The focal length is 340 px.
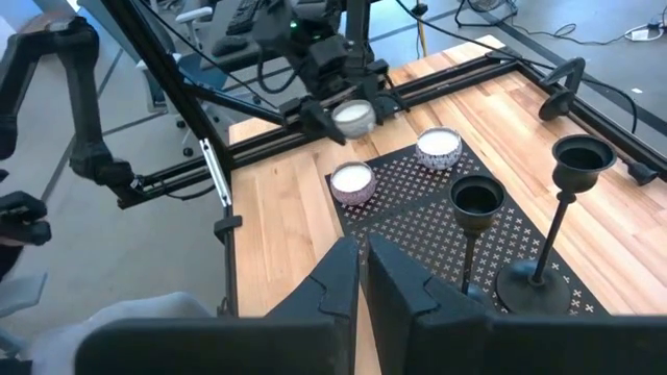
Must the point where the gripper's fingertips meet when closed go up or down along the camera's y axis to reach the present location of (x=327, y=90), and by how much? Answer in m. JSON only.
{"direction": "up", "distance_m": 0.167}

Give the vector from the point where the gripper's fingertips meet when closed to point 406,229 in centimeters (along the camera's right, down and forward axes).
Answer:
(8.6, 3.2, 31.7)

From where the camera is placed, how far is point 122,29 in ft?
1.807

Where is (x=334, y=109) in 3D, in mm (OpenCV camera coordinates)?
(5, -122, 513)

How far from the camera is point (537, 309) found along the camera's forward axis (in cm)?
32.4

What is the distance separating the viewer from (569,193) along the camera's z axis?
21.5 cm

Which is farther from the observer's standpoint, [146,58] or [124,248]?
[124,248]

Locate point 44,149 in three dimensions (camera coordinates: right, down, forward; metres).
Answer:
(-2.532, -0.359, 2.950)

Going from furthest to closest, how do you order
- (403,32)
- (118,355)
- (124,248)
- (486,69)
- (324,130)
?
1. (403,32)
2. (124,248)
3. (486,69)
4. (324,130)
5. (118,355)

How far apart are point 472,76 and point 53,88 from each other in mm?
4772

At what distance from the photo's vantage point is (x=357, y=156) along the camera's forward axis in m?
0.739

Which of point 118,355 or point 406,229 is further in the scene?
point 406,229

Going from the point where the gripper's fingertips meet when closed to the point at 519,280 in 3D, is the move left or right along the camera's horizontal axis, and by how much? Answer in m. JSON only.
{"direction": "right", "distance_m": 0.181}

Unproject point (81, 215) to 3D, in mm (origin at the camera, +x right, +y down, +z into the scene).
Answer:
(-1643, 165, 2205)

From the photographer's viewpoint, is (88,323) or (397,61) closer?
(88,323)

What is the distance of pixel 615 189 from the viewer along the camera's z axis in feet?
1.793

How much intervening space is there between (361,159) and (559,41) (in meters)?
2.289

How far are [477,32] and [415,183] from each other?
8.497ft

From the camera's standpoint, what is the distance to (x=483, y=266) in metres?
0.373

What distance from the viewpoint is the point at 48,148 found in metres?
2.944

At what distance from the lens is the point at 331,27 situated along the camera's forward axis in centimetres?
50.2

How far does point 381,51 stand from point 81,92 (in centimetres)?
240.6

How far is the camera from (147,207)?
2098mm

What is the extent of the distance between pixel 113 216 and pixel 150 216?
30.2cm

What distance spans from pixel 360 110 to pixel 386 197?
0.131 metres

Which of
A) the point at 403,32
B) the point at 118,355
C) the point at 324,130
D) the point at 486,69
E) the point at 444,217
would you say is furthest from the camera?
the point at 403,32

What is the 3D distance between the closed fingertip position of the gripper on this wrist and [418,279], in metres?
0.038
